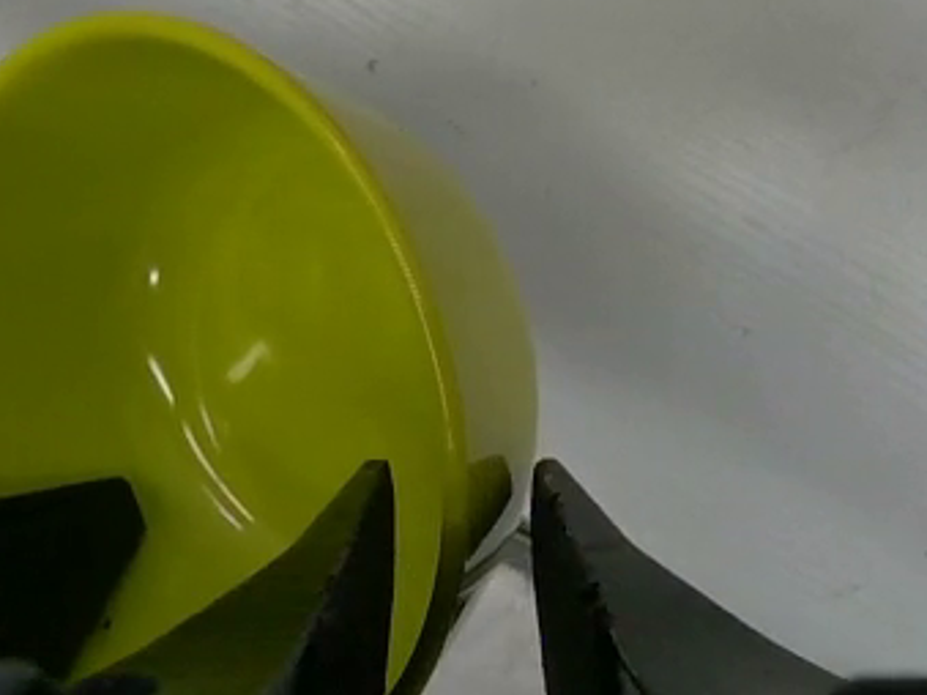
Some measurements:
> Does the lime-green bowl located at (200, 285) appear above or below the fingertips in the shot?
above
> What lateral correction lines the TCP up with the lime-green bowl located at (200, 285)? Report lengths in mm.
left: 47mm
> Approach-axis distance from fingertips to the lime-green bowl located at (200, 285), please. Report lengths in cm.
about 4.3cm
